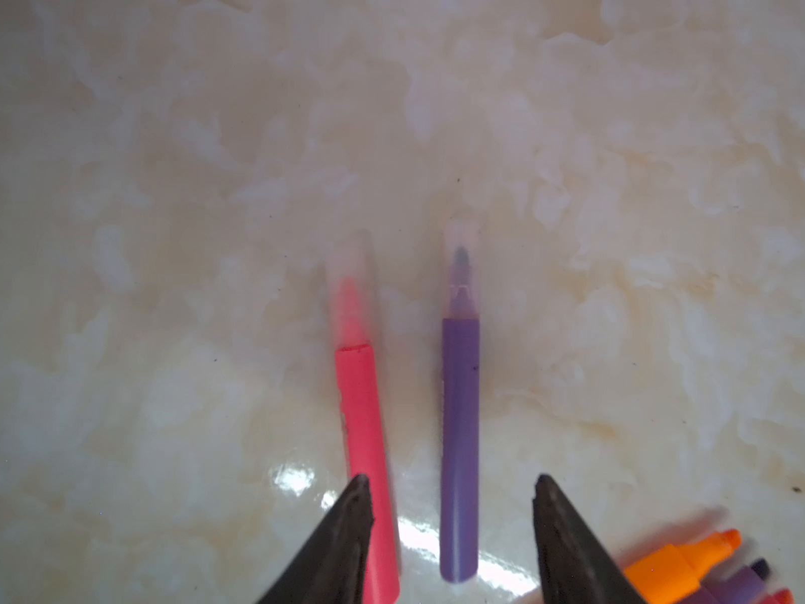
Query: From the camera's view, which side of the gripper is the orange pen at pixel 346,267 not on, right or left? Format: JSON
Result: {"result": "right"}
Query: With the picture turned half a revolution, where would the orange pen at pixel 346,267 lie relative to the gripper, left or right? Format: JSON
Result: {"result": "right"}
